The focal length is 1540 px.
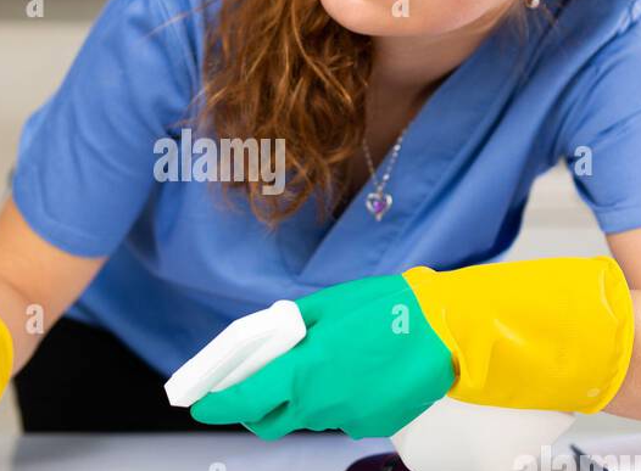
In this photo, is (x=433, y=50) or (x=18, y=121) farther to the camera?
(x=18, y=121)

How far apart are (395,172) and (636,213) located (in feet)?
0.70

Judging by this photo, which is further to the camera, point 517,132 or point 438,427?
point 517,132

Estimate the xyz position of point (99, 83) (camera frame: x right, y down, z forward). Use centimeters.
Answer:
(-18, -12, 121)

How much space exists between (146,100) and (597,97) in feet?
1.18

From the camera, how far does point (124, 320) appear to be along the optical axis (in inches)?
58.7

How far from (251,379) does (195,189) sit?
0.40 m

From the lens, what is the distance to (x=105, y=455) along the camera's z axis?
3.87 ft

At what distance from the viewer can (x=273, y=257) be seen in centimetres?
131

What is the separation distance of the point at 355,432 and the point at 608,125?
1.37 feet

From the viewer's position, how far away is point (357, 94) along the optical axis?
126cm

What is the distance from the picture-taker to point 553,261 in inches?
38.8

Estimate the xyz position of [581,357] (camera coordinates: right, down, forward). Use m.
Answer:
(0.16, 0.07, 0.95)

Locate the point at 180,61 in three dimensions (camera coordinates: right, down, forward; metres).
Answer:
(-0.11, -0.14, 1.22)

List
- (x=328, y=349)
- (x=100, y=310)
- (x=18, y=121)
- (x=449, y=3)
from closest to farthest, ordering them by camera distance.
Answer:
1. (x=328, y=349)
2. (x=449, y=3)
3. (x=100, y=310)
4. (x=18, y=121)

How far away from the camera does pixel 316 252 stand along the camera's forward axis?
131cm

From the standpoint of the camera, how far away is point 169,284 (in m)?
1.43

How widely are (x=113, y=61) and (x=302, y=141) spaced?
164 millimetres

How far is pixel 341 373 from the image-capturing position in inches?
35.5

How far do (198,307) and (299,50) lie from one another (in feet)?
1.04

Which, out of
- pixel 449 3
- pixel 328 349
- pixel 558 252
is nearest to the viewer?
pixel 328 349

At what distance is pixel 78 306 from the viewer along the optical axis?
152cm

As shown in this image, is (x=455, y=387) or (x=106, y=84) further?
(x=106, y=84)
